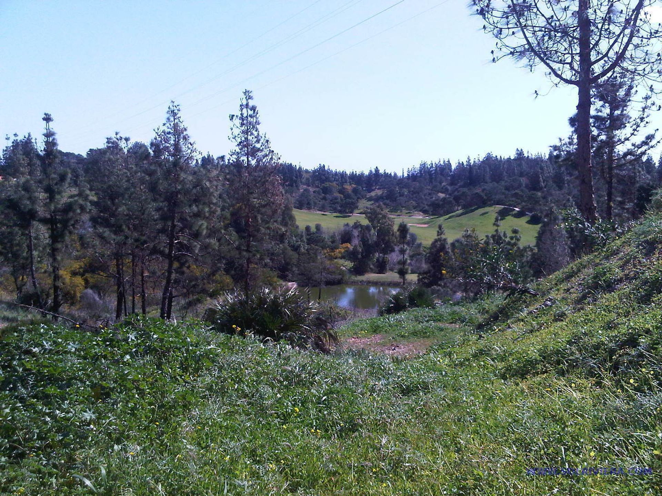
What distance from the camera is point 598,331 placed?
5379mm

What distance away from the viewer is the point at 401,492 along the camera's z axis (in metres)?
2.99

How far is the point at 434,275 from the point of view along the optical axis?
31.6 m

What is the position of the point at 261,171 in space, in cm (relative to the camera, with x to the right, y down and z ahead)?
(-384, -424, 2742)

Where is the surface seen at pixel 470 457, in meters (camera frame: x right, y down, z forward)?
(0.91, 1.36, 3.24)

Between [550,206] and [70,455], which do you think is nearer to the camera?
[70,455]

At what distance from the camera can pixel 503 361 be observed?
614 cm

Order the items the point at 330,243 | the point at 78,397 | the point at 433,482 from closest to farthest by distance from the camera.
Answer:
the point at 433,482, the point at 78,397, the point at 330,243

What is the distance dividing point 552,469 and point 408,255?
46.9 meters

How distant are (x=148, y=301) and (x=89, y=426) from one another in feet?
100

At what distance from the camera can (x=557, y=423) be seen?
3.49m

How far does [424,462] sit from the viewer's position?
3338mm

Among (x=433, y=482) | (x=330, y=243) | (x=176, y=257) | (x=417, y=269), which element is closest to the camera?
(x=433, y=482)

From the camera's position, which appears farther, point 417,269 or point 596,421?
point 417,269

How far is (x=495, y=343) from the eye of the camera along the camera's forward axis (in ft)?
24.1

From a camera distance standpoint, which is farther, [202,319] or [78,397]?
[202,319]

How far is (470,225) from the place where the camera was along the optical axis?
64.4 meters

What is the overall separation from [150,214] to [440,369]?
21.0 meters

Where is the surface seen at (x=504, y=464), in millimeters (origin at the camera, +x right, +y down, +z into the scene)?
(1061, 1327, 3051)

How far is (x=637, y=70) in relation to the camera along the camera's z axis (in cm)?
1239

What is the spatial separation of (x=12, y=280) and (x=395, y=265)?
3619 centimetres

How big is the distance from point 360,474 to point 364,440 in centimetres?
58

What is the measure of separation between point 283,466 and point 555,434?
183 cm
